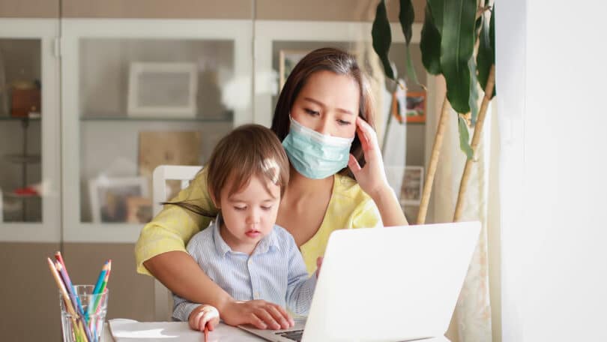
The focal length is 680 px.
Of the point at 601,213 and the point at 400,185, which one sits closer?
the point at 601,213

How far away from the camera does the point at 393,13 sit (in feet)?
8.88

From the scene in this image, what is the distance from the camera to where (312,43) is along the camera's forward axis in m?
2.72

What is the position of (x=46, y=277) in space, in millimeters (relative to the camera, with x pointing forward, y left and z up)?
(2766, 1039, -432)

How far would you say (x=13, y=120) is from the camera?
2.75 meters

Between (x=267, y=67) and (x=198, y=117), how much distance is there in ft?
1.13

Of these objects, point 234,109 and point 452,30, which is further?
point 234,109

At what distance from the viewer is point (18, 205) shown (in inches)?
108

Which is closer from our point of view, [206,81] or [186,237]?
[186,237]

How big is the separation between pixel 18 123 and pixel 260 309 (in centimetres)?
205

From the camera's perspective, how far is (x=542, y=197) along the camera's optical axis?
4.01ft

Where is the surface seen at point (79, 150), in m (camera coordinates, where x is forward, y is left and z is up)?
(2.74, 0.90, 0.08)

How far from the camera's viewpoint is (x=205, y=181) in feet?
4.75

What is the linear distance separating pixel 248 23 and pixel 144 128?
601mm

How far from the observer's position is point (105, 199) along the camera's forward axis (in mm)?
2764

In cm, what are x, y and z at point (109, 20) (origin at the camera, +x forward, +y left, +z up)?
(271, 77, 60)

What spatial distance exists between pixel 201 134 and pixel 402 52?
87cm

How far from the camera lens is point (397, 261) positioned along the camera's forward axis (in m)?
0.87

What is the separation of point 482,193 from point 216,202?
1.15 metres

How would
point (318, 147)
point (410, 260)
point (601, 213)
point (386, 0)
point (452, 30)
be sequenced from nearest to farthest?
point (410, 260) < point (601, 213) < point (318, 147) < point (452, 30) < point (386, 0)

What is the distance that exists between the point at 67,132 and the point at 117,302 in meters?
0.71

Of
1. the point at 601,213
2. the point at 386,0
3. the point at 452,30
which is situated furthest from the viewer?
the point at 386,0

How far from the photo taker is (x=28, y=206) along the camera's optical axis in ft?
9.02
